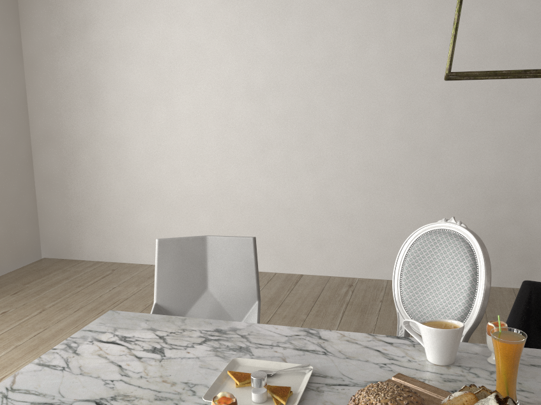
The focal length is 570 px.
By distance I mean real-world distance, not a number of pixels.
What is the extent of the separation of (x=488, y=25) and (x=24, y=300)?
334 cm

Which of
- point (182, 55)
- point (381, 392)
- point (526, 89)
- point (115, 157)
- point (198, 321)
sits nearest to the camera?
point (381, 392)

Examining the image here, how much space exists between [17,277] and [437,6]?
3395 mm

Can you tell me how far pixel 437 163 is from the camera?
3594mm

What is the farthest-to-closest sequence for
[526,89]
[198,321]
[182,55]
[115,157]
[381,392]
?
[115,157], [182,55], [526,89], [198,321], [381,392]

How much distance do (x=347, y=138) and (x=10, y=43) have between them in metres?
2.58

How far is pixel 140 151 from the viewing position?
418cm

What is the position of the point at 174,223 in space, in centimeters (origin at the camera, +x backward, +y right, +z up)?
(-421, -71, -16)

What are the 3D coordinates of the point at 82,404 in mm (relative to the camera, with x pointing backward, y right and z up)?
(-1267, -416, -445)

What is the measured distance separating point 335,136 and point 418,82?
2.06 ft

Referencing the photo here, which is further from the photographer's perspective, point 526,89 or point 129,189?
point 129,189

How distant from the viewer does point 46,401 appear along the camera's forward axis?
4.21 feet

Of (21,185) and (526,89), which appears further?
(21,185)

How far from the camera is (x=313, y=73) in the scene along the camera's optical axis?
371 centimetres

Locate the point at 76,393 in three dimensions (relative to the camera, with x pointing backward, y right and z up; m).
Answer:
(-1.31, -0.44, -0.44)

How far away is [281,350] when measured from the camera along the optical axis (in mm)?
1501

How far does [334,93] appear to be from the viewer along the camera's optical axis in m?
3.69

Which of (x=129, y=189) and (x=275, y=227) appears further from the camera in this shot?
(x=129, y=189)

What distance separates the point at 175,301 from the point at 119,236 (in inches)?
95.3

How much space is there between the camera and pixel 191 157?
407 cm

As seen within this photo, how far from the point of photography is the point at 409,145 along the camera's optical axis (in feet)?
11.9

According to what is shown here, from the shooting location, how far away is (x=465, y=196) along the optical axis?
11.8ft

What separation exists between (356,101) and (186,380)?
8.72 feet
